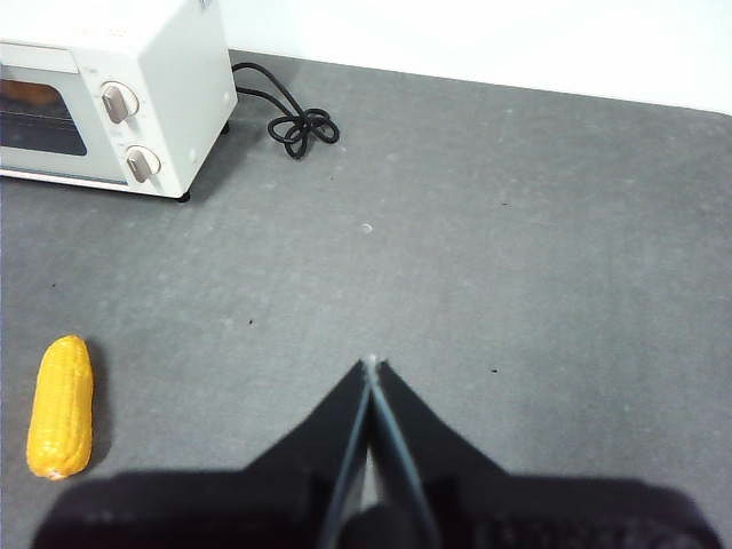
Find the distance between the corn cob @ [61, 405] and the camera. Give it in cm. Around 41.8 centimeters.
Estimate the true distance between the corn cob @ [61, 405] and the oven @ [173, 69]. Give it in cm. It comes to 32.6 centimeters.
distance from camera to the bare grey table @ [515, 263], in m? Around 0.595 meters.
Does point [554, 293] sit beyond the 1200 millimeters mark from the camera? no
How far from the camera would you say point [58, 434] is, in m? 0.404 meters from the camera.
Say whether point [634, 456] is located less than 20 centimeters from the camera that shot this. no
